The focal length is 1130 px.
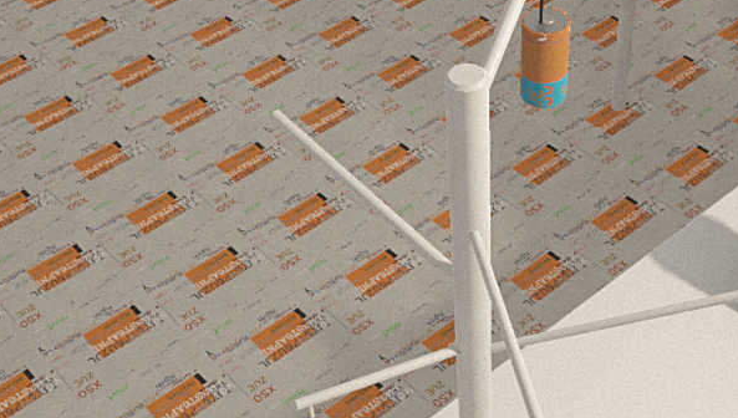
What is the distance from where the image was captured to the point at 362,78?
2268mm

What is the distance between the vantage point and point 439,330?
1.79 meters

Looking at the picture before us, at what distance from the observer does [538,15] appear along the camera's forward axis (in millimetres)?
609

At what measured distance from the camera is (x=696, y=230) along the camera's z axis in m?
1.02

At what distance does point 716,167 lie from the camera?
2.00 metres

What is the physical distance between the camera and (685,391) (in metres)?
0.90

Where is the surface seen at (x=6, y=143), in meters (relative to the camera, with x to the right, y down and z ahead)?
(-0.691, -0.124, 2.209)

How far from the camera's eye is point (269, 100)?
2.24 m

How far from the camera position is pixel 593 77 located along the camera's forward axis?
2.21m

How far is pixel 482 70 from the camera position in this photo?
52.3cm
